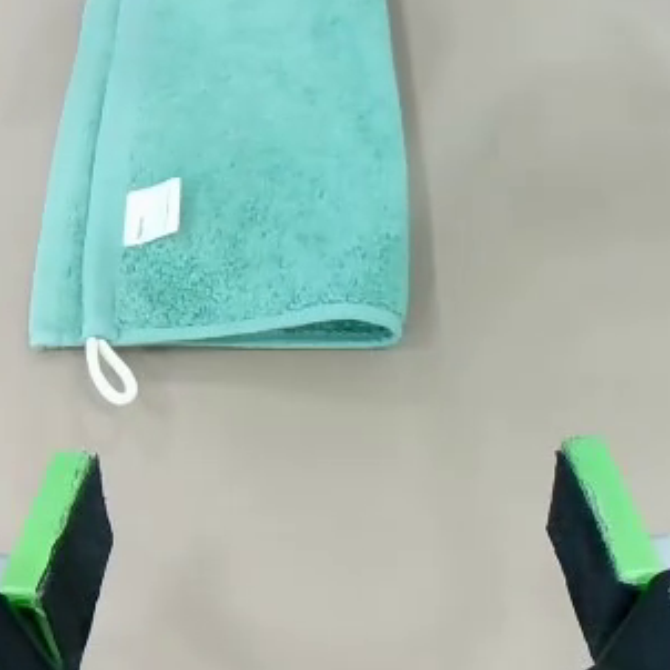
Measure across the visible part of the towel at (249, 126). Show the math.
Real span: about 18.5 cm
Edge pixels: (55, 151), (399, 107)
Apparent span = sqrt((399 - 55)^2 + (151 - 107)^2) = 347 px
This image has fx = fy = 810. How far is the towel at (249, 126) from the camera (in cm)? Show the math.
Distance = focal length * real span / apparent span = 810 * 18.5 / 347 = 43.2 cm
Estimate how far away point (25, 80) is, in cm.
44.4
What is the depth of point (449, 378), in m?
0.356
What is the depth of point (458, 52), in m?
0.453
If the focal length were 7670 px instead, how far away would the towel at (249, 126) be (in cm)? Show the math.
Distance = focal length * real span / apparent span = 7670 * 18.5 / 347 = 408.9 cm
